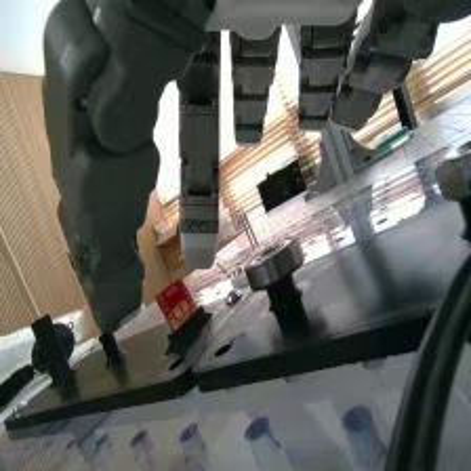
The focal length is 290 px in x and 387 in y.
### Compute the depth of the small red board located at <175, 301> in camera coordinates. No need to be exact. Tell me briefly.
It's about 15 cm away.

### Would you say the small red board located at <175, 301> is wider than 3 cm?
No

